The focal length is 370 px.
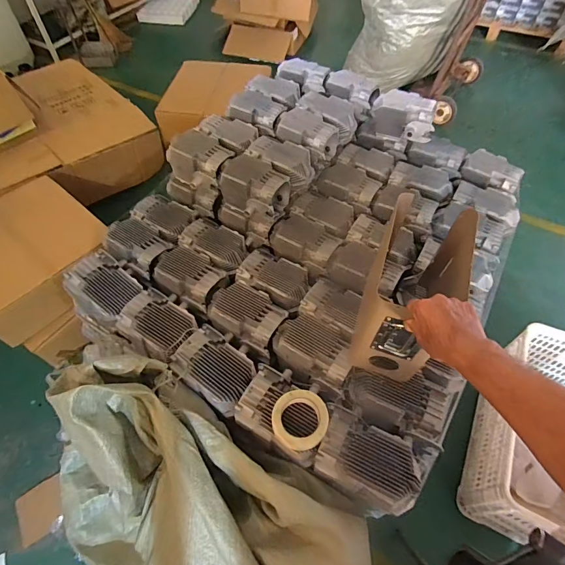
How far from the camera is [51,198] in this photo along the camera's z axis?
4.907ft

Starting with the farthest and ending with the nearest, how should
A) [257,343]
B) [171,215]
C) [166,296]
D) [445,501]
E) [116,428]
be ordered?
[445,501] → [171,215] → [166,296] → [257,343] → [116,428]

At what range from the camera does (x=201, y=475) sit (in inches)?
27.08

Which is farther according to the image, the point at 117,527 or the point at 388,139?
the point at 388,139

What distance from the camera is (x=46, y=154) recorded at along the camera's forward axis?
178.1cm

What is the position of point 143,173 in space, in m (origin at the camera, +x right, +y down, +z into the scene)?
(-0.744, -0.587, 1.973)

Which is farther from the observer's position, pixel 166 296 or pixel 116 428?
pixel 166 296

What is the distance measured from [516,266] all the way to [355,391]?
1367 mm

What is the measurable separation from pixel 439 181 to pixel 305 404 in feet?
2.881

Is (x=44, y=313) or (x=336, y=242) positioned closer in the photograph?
(x=336, y=242)

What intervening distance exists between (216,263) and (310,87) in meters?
0.783

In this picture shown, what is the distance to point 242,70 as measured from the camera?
199.9 centimetres

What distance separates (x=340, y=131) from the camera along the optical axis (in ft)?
3.968

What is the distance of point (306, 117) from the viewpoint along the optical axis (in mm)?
1214

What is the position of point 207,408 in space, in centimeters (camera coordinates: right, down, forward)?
(-16.4, 27.7, 80.7)

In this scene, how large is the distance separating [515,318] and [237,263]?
1438 millimetres

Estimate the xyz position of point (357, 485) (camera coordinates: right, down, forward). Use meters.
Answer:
(0.144, 0.388, 0.702)

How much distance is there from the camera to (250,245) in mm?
1136

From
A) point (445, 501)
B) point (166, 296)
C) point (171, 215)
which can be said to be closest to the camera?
point (166, 296)

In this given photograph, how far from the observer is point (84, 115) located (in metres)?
1.963

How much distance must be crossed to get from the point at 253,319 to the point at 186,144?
59.0 centimetres

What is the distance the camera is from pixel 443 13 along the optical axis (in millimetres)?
1962

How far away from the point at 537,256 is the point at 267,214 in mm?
1459
